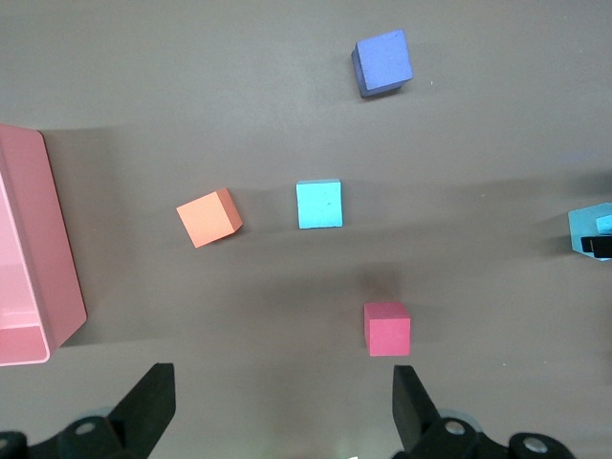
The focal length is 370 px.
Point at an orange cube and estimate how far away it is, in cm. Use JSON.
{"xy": [211, 217], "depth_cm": 49.6}
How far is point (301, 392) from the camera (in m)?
0.625
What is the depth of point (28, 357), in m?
0.516
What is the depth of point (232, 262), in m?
0.575
